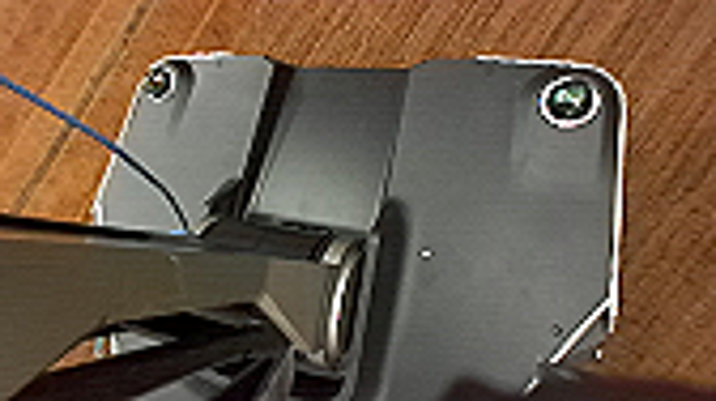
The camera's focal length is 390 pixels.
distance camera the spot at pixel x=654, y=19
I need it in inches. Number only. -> 24.7
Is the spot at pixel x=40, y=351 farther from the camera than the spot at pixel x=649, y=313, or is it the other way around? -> spot at pixel x=649, y=313
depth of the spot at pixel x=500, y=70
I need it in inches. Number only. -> 17.0
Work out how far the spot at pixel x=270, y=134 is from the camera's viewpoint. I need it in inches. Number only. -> 20.5
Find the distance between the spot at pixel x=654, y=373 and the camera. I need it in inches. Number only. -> 21.4
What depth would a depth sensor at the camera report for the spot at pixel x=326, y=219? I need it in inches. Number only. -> 18.3
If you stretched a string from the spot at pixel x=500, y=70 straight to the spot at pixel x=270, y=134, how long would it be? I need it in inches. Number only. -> 11.7
